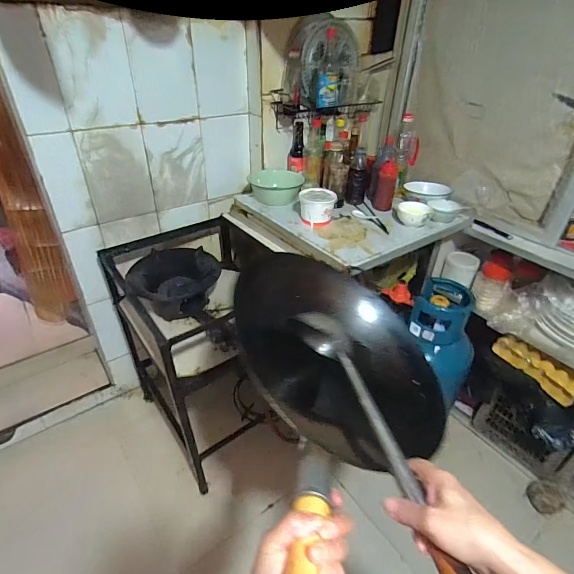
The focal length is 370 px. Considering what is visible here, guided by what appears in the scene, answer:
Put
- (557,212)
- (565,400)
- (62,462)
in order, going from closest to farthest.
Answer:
(557,212), (565,400), (62,462)

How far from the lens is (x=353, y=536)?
1.126 meters

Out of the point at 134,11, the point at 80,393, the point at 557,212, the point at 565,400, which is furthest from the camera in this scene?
the point at 80,393

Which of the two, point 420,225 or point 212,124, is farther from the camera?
point 212,124

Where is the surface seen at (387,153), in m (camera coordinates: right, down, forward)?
(0.360, -0.474, 1.317)

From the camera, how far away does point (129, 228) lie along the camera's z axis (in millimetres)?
1306

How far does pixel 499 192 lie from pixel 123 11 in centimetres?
128.9

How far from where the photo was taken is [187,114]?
1.248 m

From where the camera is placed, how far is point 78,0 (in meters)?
0.959

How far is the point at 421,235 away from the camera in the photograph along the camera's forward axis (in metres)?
1.148

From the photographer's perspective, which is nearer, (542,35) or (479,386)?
(542,35)

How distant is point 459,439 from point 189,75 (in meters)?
1.689

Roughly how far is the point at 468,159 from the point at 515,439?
108.0 cm

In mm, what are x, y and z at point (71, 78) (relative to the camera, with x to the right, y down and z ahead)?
(-596, -579, 1024)

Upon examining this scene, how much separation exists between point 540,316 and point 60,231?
1.624 meters

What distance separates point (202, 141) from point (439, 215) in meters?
0.865

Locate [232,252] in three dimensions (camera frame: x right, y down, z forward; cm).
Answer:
(-22.1, -13.8, 149.0)

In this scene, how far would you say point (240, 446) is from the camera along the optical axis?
4.551 feet

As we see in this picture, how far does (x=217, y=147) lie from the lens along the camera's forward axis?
4.490 ft

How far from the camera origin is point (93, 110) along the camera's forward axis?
1.088 meters

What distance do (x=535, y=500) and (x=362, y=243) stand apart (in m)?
1.139

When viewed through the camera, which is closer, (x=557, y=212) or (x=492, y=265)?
(x=557, y=212)

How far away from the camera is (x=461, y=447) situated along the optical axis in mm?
1509
